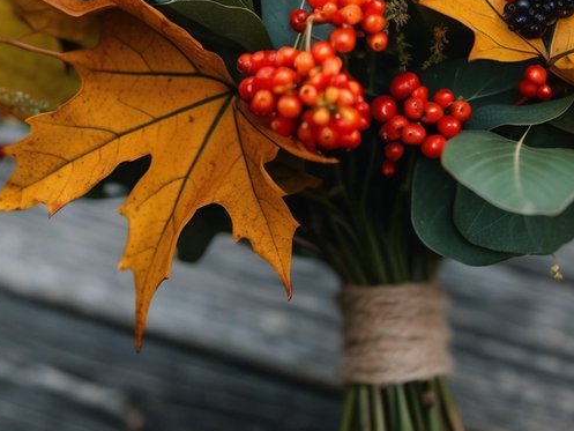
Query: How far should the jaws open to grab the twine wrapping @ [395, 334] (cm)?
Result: Roughly 4.1 cm.
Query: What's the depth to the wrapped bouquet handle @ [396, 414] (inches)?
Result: Roughly 29.0 in.
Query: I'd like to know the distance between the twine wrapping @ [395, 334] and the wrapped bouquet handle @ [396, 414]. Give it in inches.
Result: Roughly 1.4 in.
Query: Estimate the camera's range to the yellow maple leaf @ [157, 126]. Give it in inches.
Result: Roughly 25.8 in.
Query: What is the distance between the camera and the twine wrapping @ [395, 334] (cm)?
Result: Roughly 72.5 cm.
